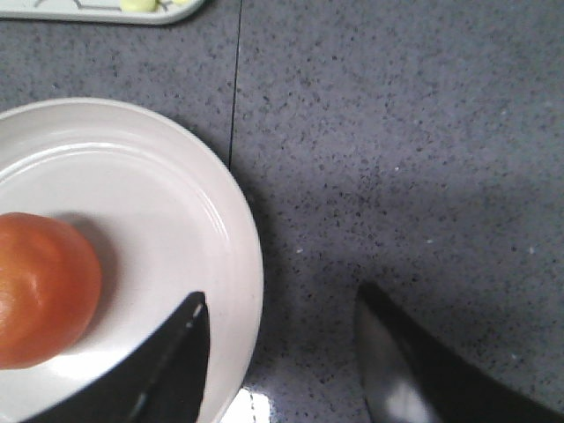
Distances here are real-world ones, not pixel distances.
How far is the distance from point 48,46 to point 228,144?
13.4cm

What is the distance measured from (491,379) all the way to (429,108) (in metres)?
0.21

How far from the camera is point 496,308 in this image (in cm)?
22.7

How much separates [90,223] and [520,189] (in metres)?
0.24

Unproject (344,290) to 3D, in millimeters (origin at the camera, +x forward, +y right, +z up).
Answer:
(232, 35, -48)

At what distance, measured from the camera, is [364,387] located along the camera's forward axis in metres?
0.11

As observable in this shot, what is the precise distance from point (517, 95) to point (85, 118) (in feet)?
0.81

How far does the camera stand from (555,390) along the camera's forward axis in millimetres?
216

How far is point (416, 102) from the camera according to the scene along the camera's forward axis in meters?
0.26

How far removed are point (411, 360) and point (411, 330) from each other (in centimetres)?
1.2

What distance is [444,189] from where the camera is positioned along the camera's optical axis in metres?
0.24

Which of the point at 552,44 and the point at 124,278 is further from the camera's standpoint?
the point at 552,44

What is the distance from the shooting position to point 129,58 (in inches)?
10.71

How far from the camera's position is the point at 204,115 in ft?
0.85

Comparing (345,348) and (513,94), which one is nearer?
(345,348)

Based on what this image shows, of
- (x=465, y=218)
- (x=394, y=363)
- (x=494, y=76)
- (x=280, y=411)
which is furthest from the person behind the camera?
(x=494, y=76)

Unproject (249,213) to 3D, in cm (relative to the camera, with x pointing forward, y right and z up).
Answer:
(21.4, -1.5, -0.6)

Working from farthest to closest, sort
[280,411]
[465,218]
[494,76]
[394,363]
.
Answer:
[494,76] > [465,218] > [280,411] > [394,363]

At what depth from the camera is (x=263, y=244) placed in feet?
0.79

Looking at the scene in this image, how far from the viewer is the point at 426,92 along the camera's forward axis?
0.26m

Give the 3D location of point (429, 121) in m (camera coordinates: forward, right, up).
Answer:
(0.255, 0.088, 0.047)

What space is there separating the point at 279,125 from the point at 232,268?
8.9 cm

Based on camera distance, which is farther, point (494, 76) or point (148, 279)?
point (494, 76)
